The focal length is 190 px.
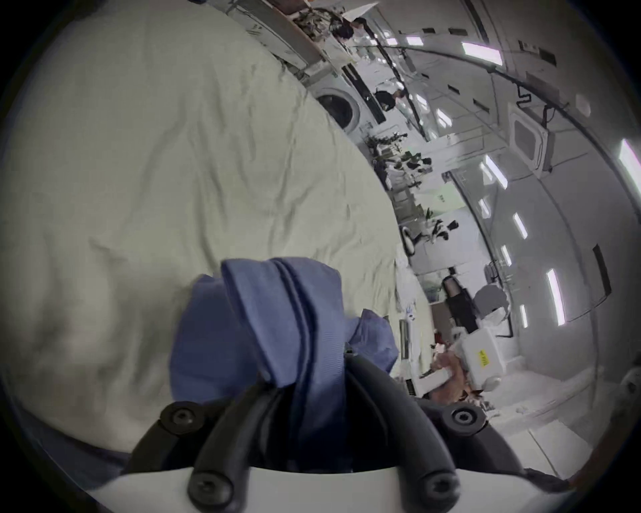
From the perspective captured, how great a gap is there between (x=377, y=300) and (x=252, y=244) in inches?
16.24

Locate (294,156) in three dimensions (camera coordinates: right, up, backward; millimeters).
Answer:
(-55, 214, -366)

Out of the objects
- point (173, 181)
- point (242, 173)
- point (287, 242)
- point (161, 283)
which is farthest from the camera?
point (287, 242)

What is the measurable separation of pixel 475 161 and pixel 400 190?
348.1cm

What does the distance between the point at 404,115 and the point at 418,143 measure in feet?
4.255

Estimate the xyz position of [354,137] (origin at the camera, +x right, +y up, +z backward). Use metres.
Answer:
(0.280, 1.009, -1.381)

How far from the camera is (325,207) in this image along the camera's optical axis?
420 millimetres

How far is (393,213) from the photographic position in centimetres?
124.8

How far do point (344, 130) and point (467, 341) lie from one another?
161.0cm

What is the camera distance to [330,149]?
0.564m

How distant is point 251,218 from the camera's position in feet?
0.788

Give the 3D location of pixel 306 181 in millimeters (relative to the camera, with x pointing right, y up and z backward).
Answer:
(-29, 159, -382)

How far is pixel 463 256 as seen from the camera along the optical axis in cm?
406.0

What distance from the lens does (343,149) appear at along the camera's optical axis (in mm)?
688

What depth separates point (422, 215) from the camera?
448.2cm

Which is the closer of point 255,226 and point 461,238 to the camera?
point 255,226

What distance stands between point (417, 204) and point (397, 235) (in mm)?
4519

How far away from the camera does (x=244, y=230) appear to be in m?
0.226

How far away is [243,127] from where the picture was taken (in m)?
0.253

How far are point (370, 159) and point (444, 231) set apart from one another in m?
3.426

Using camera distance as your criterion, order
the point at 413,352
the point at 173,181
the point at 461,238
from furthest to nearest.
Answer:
the point at 461,238 > the point at 413,352 > the point at 173,181

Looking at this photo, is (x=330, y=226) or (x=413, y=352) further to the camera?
(x=413, y=352)

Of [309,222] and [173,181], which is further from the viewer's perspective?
[309,222]
